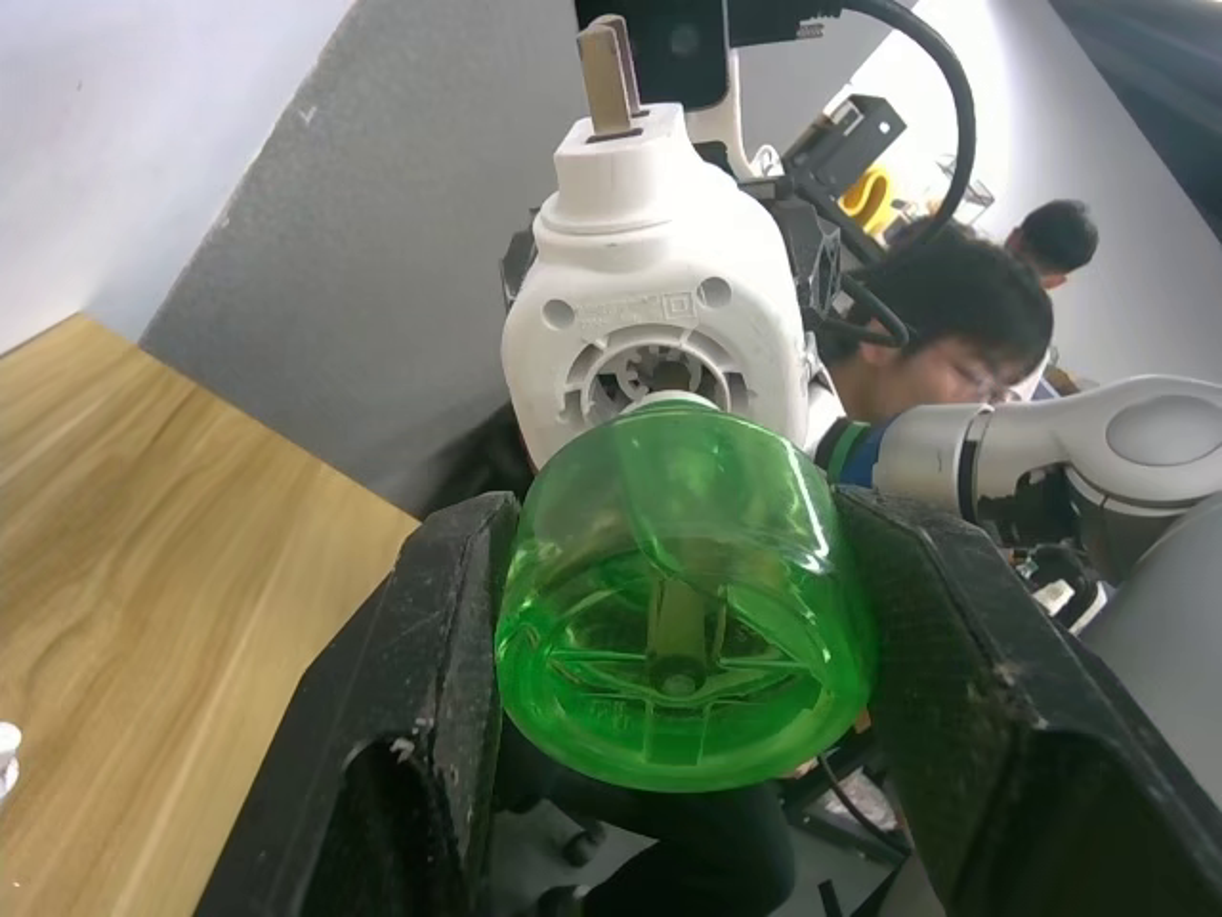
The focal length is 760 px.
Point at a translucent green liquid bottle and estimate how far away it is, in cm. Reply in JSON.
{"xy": [684, 640], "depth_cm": 8.9}
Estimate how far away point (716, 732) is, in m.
0.096
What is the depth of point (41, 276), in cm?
41.0
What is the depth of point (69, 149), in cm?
34.7
